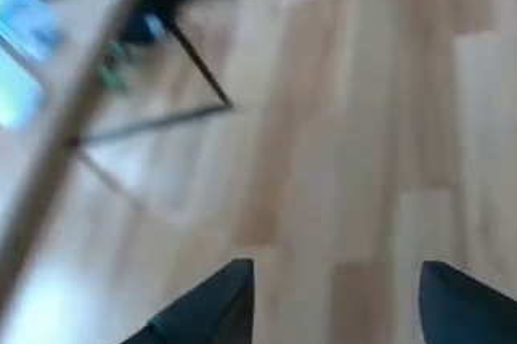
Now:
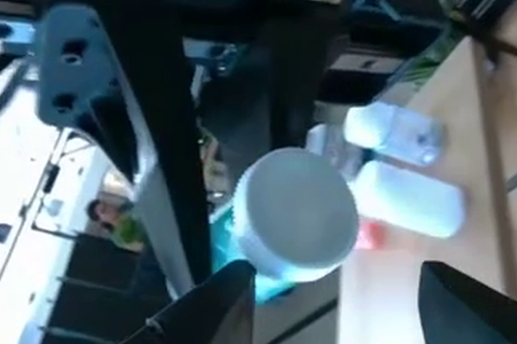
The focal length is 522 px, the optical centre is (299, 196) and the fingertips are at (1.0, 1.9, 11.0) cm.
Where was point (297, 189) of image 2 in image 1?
out of view
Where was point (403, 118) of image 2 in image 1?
[32, 9]
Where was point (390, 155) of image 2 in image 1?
[1, 34]
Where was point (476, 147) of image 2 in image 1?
[75, 60]
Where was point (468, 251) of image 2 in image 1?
[18, 145]
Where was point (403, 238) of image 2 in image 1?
out of view
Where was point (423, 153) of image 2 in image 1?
[37, 51]
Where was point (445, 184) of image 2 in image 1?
[34, 81]
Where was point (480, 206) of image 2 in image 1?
[49, 111]
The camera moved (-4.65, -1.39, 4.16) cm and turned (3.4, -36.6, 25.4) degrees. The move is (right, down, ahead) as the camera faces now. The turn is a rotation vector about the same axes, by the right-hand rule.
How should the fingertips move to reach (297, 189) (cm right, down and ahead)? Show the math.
In image 1: out of view, so can't triangulate
Estimated depth ≈ 11.1 cm
Right of the camera = (x − centre x) × depth ÷ focal length = (297 − 299) × 11.1 ÷ 522 = 0.0 cm
Down from the camera = (y − centre y) × depth ÷ focal length = (189 − 196) × 11.1 ÷ 522 = -0.1 cm
From the fingertips = (right, down, depth) − fingertips = (0.0, -0.1, 11.1) − (1.0, 1.9, 11.0) = (-1.0, -2.0, 0.1) cm
If I closed now, would that point be between the fingertips? no
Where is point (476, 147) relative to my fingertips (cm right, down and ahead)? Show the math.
In image 1: (75, 60)
Lens distortion: small
Without the rotation = (75, 60) rotated by (-3.4, 36.6, -25.4) degrees = (386, 130)
Disparity in x = 386 − 476 = -90 px
Pixels from centre = 386 − 299 = 87 px
Depth = (focal length × move right − pixels from centre × move ahead) ÷ disparity = (522 × (-4.65) − 87 × 4.16) ÷ (-90) = (-2427.3 − 361.92) ÷ (-90) = -2789.22 ÷ (-90) = 31.0 cm
Right of the camera = (x − centre x) × depth ÷ focal length = (476 − 299) × 31.0 ÷ 522 = 10.5 cm
Down from the camera = (y − centre y) × depth ÷ focal length = (147 − 196) × 31.0 ÷ 522 = -2.9 cm
From the fingertips = (right, down, depth) − fingertips = (10.5, -2.9, 31.0) − (1.0, 1.9, 11.0) = (9.5, -4.8, 20.0) cm
If I closed now, would that point be between the fingertips? no
